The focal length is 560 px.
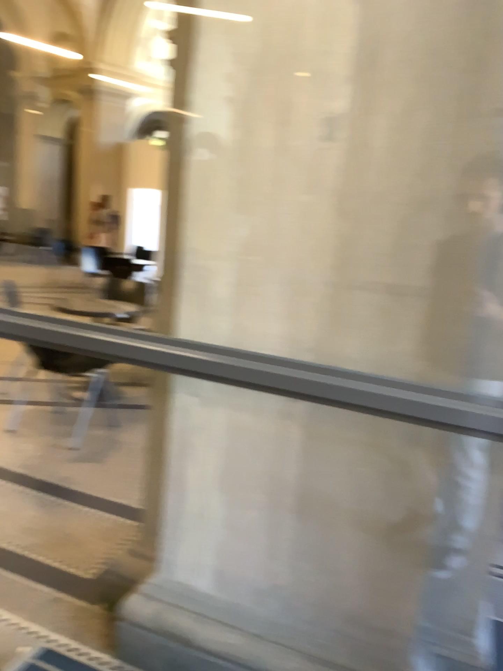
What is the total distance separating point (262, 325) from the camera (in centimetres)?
163

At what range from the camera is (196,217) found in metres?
1.66

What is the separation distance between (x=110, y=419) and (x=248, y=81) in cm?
286

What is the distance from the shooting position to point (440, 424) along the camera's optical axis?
1.10m

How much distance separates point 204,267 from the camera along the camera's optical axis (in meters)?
1.67

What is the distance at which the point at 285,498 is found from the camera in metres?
1.69

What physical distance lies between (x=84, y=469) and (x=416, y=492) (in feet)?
7.16

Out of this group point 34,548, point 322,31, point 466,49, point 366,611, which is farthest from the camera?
point 34,548

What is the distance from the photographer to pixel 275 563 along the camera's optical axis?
173cm

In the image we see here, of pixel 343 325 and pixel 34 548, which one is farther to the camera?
pixel 34 548

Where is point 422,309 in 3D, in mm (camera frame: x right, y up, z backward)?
(439, 63, -1463)

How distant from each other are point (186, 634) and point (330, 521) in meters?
0.61

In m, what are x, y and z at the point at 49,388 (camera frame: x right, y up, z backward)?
(-1.50, -0.40, -4.18)

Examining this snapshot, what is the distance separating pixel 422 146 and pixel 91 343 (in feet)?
3.11

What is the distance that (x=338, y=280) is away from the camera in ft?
5.03

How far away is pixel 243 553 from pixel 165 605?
0.34m

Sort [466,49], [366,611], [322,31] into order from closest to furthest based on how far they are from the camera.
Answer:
[466,49]
[322,31]
[366,611]

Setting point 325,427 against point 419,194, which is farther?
point 325,427

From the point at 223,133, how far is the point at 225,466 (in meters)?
0.99

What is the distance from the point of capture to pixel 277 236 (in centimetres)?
158

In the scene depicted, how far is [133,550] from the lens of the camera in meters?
2.13

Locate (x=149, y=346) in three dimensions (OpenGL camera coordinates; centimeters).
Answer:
(-24, -3, -131)
